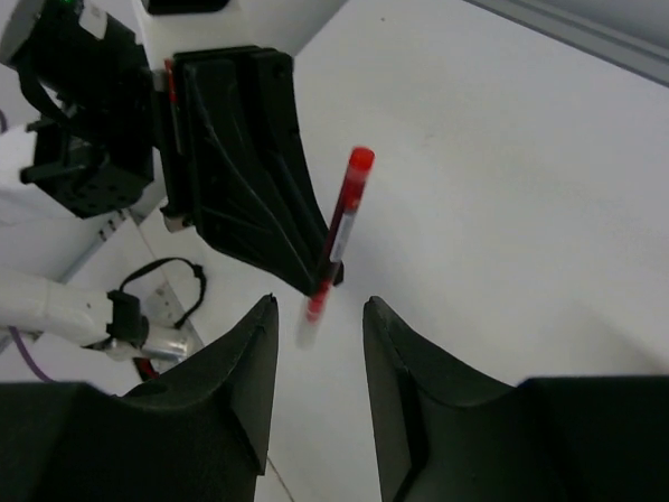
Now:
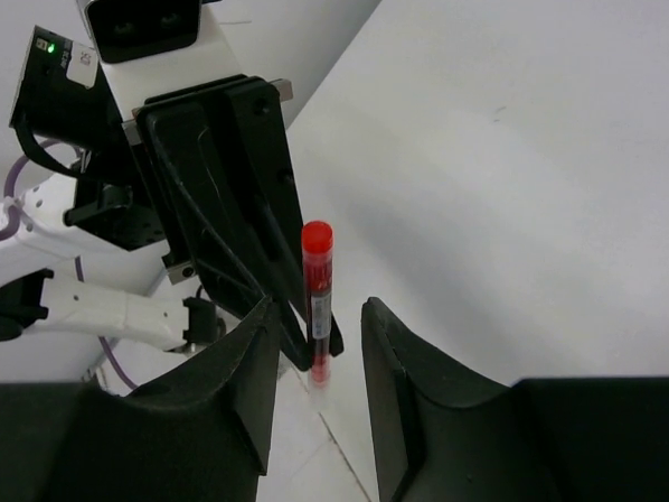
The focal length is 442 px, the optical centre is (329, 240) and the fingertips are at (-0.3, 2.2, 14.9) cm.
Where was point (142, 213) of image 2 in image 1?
[112, 175]
